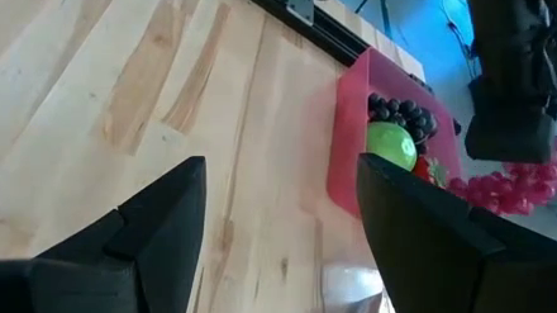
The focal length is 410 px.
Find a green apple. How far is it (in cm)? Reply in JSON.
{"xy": [389, 141], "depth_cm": 48.0}
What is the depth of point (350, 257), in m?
0.451
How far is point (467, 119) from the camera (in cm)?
321.2
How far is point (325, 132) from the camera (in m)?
0.546
